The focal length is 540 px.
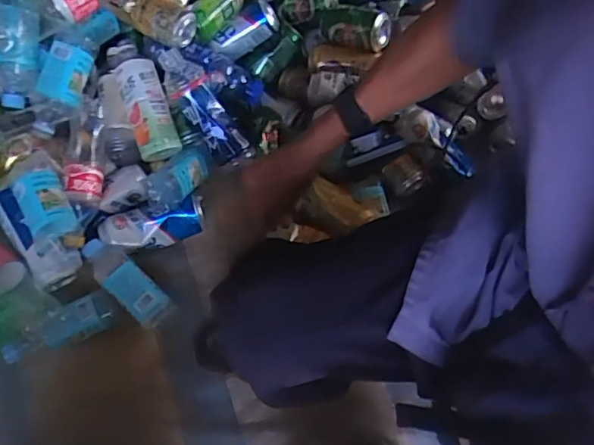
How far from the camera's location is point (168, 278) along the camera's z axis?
2.992 ft

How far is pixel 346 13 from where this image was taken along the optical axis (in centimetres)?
94.8

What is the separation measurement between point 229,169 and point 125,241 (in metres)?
0.20

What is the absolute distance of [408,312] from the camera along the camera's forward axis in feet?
1.37

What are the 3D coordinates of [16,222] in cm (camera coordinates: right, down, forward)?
(-41.9, -0.1, 80.4)

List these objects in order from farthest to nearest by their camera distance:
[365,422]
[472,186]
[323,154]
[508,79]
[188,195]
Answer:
1. [188,195]
2. [365,422]
3. [323,154]
4. [472,186]
5. [508,79]

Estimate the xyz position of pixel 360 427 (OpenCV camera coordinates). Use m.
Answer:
(0.090, 0.294, 0.770)

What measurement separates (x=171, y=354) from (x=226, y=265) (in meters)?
0.17

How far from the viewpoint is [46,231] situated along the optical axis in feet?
2.54

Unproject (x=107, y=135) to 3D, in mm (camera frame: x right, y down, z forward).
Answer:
(-322, -147, 913)

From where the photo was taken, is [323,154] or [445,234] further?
[323,154]

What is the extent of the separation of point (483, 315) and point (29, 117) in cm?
75.2

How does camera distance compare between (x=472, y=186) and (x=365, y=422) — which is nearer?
(x=472, y=186)

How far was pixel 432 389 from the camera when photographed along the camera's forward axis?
1.567 ft

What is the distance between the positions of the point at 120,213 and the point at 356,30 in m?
0.52

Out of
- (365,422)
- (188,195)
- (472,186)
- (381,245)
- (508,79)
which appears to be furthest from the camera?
(188,195)

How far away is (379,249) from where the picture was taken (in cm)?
43.6

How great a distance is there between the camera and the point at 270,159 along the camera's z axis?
2.000 ft

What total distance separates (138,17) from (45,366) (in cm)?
57.3

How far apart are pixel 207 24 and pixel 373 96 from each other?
500 mm

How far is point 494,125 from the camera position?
985mm

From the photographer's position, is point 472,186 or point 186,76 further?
point 186,76

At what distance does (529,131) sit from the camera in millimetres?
315
